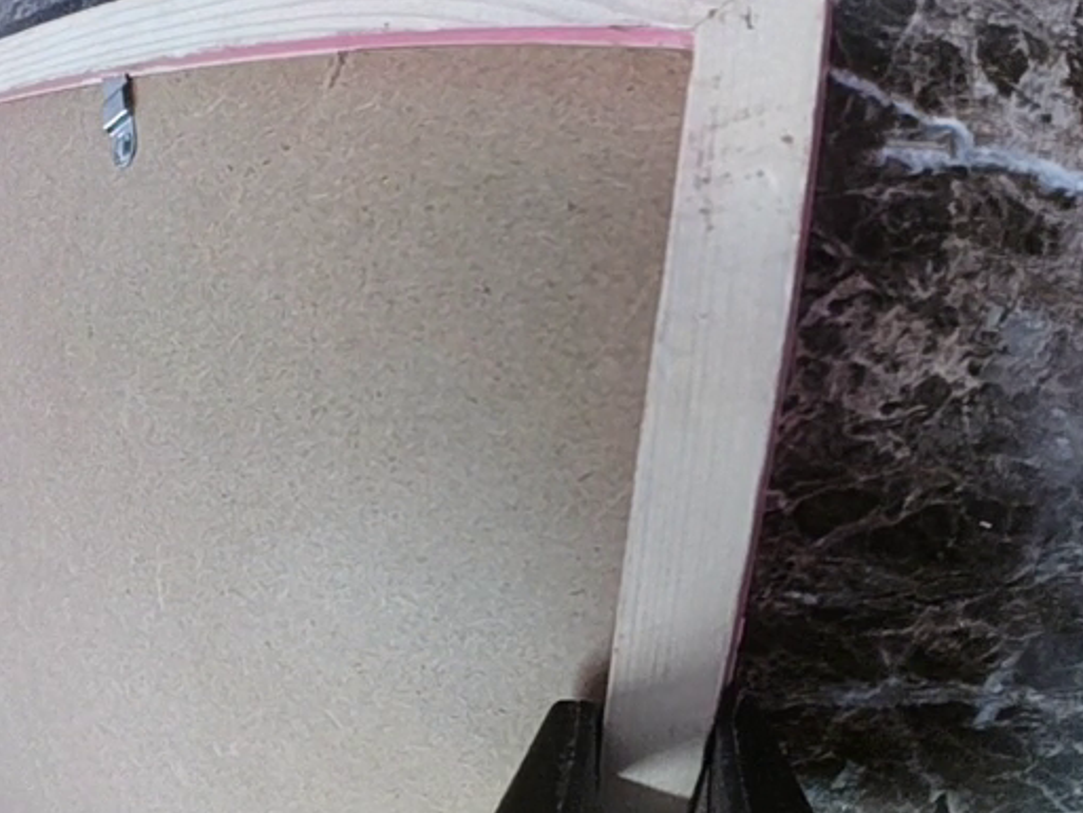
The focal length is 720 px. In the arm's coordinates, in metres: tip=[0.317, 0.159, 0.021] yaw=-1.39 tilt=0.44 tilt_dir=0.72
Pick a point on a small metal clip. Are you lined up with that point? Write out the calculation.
Small metal clip: pixel (117, 106)
Going straight down, the gripper lands at: (653, 729)
Error right in the picture ≈ -0.109 m
Error up in the picture ≈ 0.102 m
Picture right, in the arm's axes = (cos(yaw), sin(yaw)) = (cos(-1.39), sin(-1.39)) = (0.180, -0.984)
Picture up, in the arm's axes = (-sin(yaw), cos(yaw)) = (0.984, 0.180)
Move = error right * picture right + error up * picture up = -0.109 * (0.180, -0.984) + 0.102 * (0.984, 0.180) = (0.081, 0.126) m
Target = tip + move = (0.317, 0.159) + (0.081, 0.126) = (0.398, 0.285) m
Distance to move = sqrt(0.081^2 + 0.126^2) = 0.150 m
Lined up (within 0.02 m)? 0.150 >= 0.02, so no
